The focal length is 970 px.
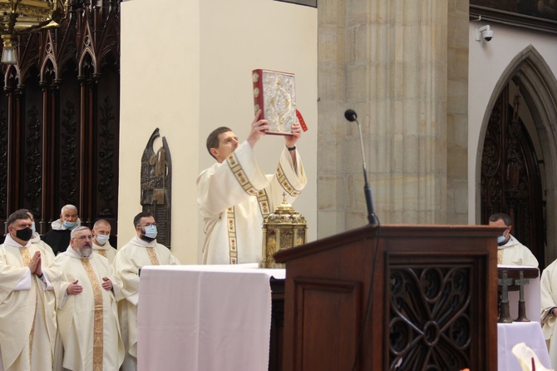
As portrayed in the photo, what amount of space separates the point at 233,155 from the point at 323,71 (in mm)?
4537

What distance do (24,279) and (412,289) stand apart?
568cm

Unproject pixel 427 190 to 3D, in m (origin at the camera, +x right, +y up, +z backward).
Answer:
(1.44, -0.04, -9.37)

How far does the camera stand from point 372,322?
10.2ft

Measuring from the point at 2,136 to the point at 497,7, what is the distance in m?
6.52

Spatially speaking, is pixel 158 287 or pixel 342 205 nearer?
pixel 158 287

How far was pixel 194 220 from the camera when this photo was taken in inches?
368

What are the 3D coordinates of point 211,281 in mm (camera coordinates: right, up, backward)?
(-314, -450, -4543)

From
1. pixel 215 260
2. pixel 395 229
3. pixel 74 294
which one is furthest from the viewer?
pixel 74 294

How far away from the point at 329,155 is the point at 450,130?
4.39 ft

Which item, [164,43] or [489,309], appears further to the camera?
[164,43]

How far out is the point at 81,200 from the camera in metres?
11.2

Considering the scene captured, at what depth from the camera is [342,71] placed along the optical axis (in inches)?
384

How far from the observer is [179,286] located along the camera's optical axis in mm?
4738

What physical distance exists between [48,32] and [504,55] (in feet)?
17.5

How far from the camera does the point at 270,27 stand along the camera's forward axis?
9711 mm

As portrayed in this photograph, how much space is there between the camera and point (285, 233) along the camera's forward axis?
492 cm

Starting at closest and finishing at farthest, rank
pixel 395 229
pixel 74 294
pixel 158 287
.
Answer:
pixel 395 229, pixel 158 287, pixel 74 294

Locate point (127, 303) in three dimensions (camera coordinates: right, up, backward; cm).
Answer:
(-145, -113, -930)

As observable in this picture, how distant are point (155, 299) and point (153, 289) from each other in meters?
0.05

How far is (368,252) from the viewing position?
3.16m

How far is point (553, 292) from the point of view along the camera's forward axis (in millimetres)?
8047

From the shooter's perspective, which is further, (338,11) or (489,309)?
(338,11)
